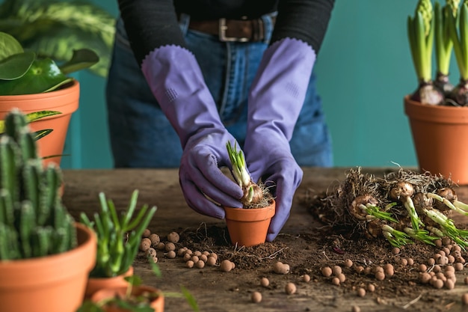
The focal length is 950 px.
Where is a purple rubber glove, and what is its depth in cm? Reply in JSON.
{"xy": [278, 122], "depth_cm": 138.7}
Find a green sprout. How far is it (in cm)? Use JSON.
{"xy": [241, 170], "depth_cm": 121.3}
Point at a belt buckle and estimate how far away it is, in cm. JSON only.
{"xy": [223, 34], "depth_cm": 162.8}
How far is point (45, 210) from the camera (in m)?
0.907
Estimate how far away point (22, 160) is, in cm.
91.6
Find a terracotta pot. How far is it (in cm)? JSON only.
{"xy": [249, 224], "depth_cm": 119.2}
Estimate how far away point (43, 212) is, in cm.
90.6
